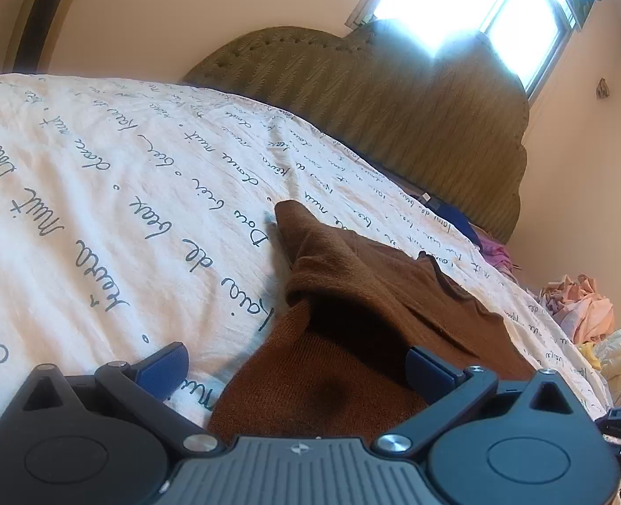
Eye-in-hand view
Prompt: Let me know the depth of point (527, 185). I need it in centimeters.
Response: around 176.3 centimeters

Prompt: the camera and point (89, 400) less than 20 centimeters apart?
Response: yes

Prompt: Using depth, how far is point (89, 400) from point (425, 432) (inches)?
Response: around 3.6 inches

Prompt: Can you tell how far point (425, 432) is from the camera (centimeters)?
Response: around 6.3 centimeters

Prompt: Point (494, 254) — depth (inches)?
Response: around 39.7 inches

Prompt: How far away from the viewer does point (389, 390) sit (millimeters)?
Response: around 176 millimeters

